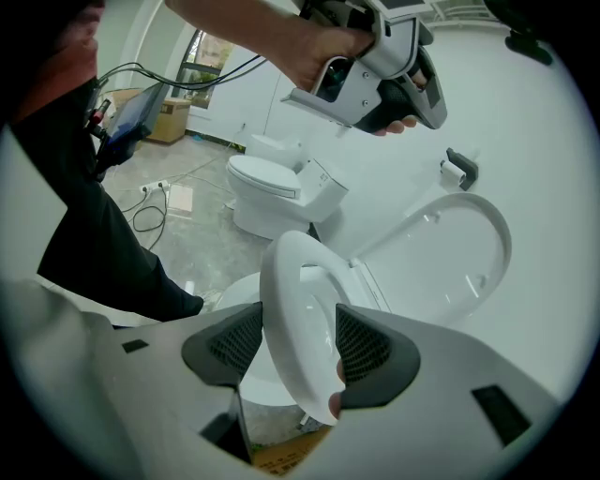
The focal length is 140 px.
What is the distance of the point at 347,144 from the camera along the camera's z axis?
3.639 feet

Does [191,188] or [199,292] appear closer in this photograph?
[199,292]

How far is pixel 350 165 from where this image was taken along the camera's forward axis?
41.30 inches

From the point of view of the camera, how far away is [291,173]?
90.7 cm

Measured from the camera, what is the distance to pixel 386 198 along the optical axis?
749 millimetres

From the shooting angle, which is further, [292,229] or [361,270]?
[292,229]

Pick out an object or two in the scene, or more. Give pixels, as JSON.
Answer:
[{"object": "toilet seat", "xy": [294, 273]}, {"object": "raised lid", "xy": [451, 252]}]

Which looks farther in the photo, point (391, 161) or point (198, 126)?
point (198, 126)

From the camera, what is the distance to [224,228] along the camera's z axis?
2.935 ft

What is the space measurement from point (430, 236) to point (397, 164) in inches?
22.37

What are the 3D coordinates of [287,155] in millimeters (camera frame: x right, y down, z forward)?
(-137, -937, 1472)

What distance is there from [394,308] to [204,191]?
140.8 cm

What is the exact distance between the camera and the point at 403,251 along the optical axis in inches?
17.20

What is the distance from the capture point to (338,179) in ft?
2.541

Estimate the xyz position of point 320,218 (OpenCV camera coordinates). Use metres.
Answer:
(0.140, -0.125, 0.942)

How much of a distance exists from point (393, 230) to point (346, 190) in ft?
1.436

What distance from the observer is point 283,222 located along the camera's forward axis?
3.190 ft

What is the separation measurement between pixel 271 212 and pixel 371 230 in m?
0.640
